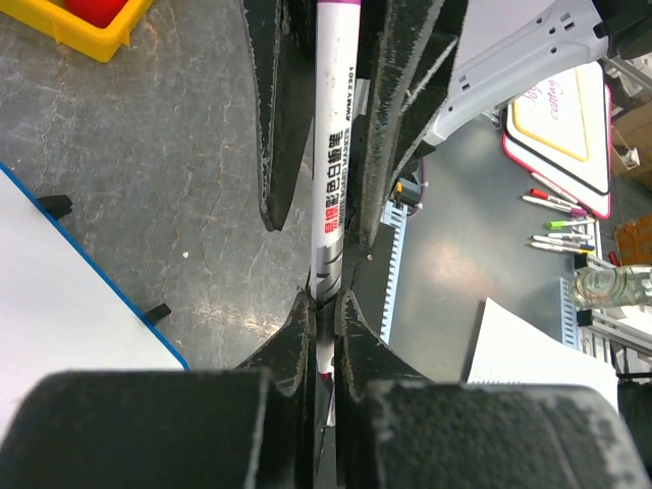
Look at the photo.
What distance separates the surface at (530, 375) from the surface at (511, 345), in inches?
A string stretched from the surface at (530, 375) to the surface at (511, 345) would measure 2.1 inches.
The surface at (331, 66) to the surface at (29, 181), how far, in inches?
The direct distance between the surface at (331, 66) and the surface at (29, 181) works out to 17.7 inches.
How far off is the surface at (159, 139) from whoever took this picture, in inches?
By my estimate, the surface at (159, 139) is 19.3 inches from the camera.
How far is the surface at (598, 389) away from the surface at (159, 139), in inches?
The straight-line distance between the surface at (598, 389) and the surface at (159, 139) is 31.0 inches.
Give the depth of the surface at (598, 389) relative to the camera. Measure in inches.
The surface at (598, 389) sits 26.5 inches from the camera.
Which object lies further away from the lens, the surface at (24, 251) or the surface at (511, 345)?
Comparing the surface at (511, 345) and the surface at (24, 251), the more distant object is the surface at (511, 345).
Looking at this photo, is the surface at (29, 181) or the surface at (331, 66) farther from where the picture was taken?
Checking the surface at (29, 181) against the surface at (331, 66), the farther from the camera turns out to be the surface at (29, 181).
